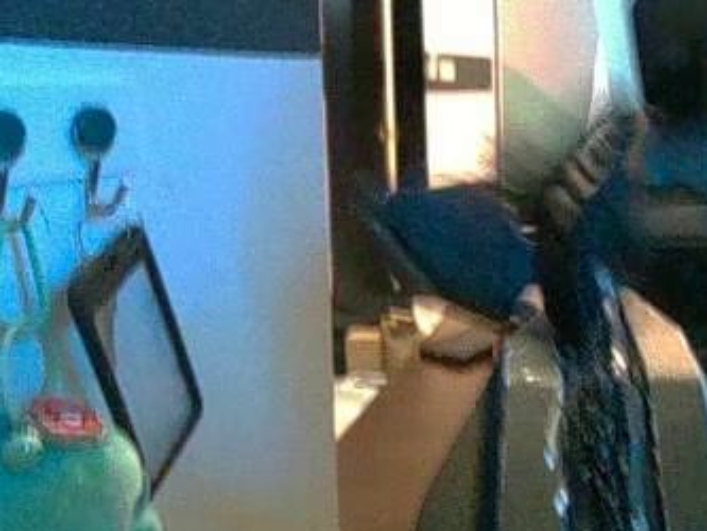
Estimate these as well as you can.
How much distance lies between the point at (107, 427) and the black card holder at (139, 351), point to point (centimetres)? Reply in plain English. My estimate is 4cm.
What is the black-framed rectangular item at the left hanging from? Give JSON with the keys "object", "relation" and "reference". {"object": "black-framed rectangular item", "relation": "hanging from", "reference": "hook"}
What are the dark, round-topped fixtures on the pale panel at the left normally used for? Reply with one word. Hanging
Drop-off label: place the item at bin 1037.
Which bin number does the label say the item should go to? The item should go to bin 1037.
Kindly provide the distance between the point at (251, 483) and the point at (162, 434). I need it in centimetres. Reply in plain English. Estimated: 8cm.
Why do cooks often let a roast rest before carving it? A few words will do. So it keeps its juices
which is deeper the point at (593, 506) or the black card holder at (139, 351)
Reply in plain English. That's the black card holder at (139, 351).
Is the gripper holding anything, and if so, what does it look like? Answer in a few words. Unclear, perhaps something dark blue
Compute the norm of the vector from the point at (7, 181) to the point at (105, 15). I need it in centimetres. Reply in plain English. Close to 9cm.
